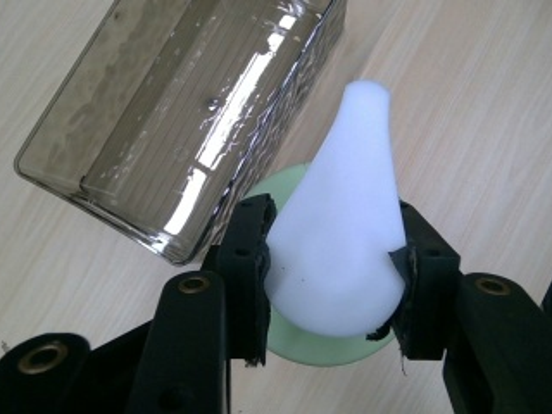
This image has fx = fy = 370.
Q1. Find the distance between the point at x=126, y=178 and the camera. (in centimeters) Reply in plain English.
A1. The point at x=126, y=178 sits about 34.7 cm away.

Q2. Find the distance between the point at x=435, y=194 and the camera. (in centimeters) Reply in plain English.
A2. The point at x=435, y=194 sits about 31.8 cm away.

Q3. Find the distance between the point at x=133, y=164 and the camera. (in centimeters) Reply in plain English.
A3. The point at x=133, y=164 sits about 34.8 cm away.

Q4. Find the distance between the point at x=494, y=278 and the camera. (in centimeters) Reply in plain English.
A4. The point at x=494, y=278 sits about 7.2 cm away.

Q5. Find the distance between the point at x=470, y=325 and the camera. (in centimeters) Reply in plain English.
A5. The point at x=470, y=325 sits about 6.4 cm away.

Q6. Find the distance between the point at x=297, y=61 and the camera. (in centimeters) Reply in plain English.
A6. The point at x=297, y=61 sits about 26.3 cm away.

